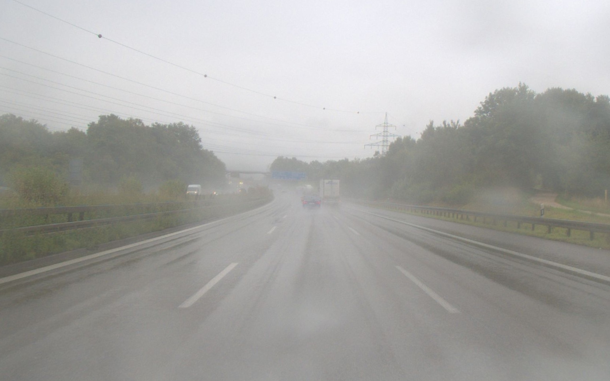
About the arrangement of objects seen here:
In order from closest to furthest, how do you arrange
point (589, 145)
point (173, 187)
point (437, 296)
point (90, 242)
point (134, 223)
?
point (437, 296), point (90, 242), point (134, 223), point (173, 187), point (589, 145)

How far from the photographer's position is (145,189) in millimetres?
32065

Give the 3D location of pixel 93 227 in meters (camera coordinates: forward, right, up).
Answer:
(19.63, -6.38, -1.08)

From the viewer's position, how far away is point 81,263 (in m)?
14.8

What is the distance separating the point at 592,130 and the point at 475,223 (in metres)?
48.5

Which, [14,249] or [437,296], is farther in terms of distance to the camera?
[14,249]

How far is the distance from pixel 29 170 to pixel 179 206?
12514 mm

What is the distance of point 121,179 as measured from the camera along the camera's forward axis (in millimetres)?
31438

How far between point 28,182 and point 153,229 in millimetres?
6191

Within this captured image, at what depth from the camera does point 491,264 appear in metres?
36.8

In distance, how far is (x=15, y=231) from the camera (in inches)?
553

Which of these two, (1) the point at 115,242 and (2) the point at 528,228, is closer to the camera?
(1) the point at 115,242

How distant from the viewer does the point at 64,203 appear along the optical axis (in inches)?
828

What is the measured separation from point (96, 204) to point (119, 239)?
3841 mm

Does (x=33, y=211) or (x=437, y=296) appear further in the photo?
(x=33, y=211)

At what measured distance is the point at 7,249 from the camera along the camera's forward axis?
13563mm

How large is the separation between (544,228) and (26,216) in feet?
66.7

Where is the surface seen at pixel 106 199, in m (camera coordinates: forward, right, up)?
(24.21, -7.39, -0.32)

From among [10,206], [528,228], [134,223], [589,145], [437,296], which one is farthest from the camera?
[589,145]

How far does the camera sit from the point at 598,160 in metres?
65.9

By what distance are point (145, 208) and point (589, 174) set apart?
176ft

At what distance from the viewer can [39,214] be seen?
16221 millimetres

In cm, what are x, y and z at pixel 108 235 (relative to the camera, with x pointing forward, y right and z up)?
(2026, -611, -133)
